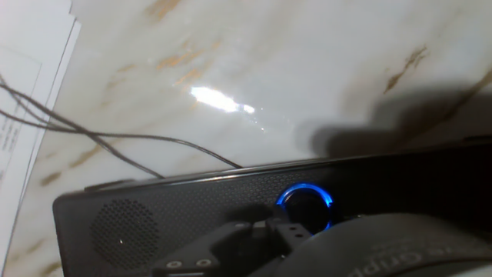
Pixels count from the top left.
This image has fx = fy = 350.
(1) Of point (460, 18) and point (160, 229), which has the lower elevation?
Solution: Point (460, 18) is lower.
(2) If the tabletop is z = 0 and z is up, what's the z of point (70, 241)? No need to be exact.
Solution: It's 6 cm up.
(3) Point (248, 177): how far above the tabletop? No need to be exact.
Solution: It's 6 cm up.
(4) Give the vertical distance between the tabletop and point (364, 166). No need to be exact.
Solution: Its height is 6 cm.
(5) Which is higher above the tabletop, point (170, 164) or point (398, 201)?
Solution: Point (398, 201) is higher.
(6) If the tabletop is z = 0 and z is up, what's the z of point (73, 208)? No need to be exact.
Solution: Its height is 6 cm.
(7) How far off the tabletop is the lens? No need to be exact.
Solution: It's 27 cm up.
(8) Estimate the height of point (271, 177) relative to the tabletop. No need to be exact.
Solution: Its height is 6 cm.
